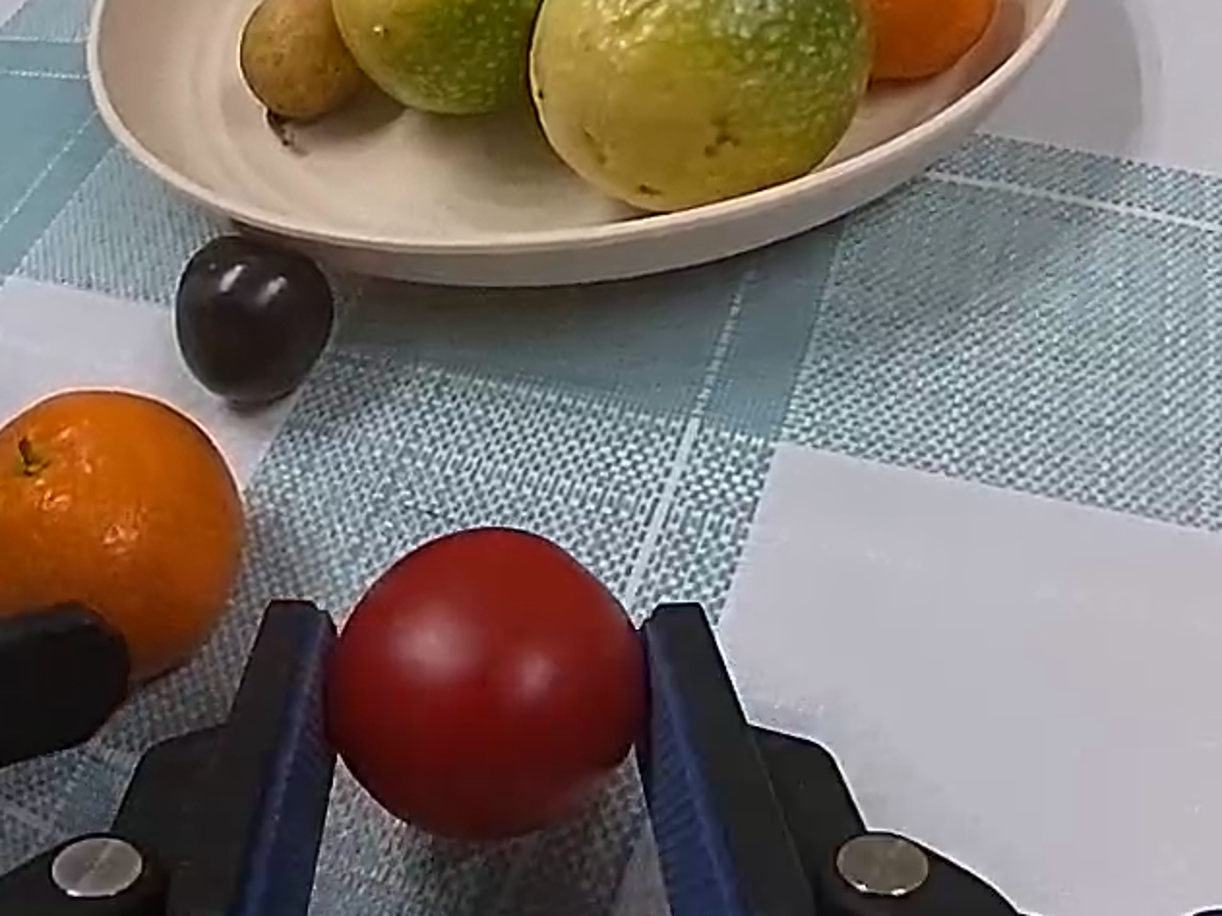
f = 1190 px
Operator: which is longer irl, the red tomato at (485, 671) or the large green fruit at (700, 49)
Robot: the large green fruit
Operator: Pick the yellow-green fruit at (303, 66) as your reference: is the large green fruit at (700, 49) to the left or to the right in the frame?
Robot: right
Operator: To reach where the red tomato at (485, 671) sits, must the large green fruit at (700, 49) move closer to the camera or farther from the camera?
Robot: closer
